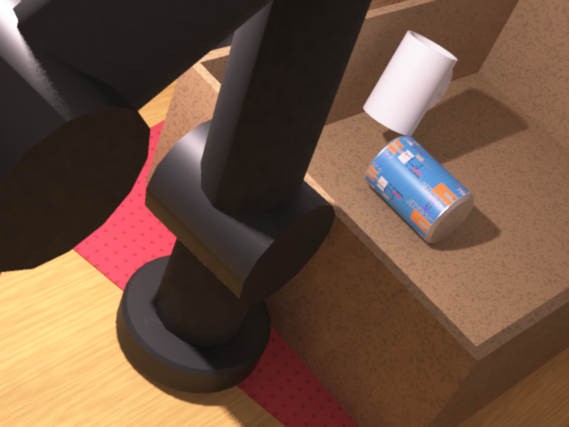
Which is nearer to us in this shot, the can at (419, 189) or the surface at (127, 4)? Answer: The surface at (127, 4).
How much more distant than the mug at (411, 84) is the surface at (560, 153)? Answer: Approx. 24.3 centimetres.
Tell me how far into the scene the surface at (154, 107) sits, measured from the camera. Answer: Approx. 117.7 centimetres.
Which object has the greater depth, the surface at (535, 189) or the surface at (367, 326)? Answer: The surface at (535, 189).
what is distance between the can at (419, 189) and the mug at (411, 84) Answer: Approx. 11.8 centimetres.
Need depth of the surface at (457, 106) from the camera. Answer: Approx. 137.1 centimetres.
